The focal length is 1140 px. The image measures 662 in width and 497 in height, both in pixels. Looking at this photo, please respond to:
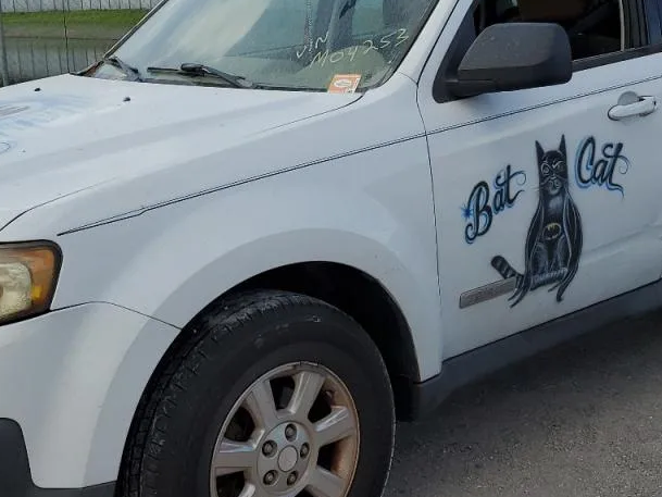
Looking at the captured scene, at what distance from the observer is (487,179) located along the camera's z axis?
3377 mm

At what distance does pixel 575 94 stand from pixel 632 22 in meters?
0.53

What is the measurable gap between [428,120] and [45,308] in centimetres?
127

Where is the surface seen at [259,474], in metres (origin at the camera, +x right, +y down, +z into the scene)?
(-0.18, 0.57, 2.91)

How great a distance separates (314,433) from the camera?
9.84ft

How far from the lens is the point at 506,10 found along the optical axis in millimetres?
3900

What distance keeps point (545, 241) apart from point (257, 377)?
1.19 meters

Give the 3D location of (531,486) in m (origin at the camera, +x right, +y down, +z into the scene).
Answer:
(0.64, 0.77, 3.70)

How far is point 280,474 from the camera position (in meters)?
2.96

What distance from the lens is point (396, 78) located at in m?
3.26

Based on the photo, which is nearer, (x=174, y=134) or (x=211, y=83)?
(x=174, y=134)

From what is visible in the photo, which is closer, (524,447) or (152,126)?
(152,126)

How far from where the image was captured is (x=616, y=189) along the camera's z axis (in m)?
3.81

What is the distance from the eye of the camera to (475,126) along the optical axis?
3.35 m

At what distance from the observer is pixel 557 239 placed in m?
3.62

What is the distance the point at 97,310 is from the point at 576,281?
70.0 inches

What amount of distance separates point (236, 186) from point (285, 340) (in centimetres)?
40

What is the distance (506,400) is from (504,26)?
5.63 feet

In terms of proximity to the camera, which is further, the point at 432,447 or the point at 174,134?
the point at 432,447

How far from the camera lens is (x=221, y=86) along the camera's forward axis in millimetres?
3527

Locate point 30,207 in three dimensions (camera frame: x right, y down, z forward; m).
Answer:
(-0.67, -0.09, 2.56)
